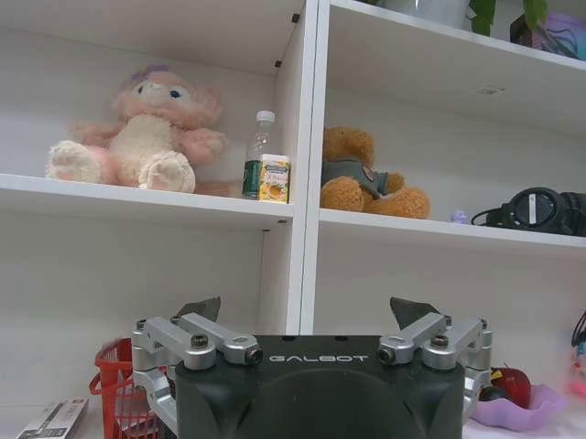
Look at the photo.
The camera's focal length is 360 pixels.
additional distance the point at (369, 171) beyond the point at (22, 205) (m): 0.149
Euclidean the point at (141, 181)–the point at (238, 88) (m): 0.364
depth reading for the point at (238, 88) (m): 0.754
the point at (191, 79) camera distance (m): 0.732
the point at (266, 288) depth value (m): 0.645
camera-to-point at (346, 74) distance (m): 0.753
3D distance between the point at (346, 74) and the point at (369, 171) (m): 0.226
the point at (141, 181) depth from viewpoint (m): 0.487
